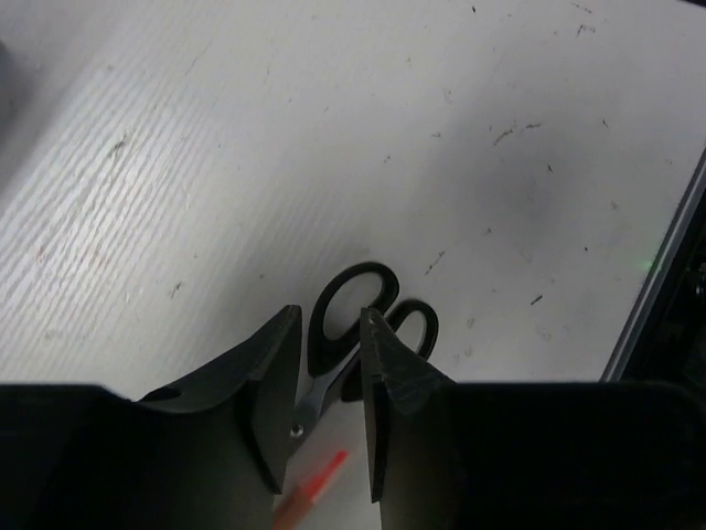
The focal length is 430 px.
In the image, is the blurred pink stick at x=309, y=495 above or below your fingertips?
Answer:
In the image, the blurred pink stick at x=309, y=495 is below the fingertips.
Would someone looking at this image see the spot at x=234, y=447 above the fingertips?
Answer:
No.
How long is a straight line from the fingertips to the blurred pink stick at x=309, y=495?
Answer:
Estimated at 10.8cm.
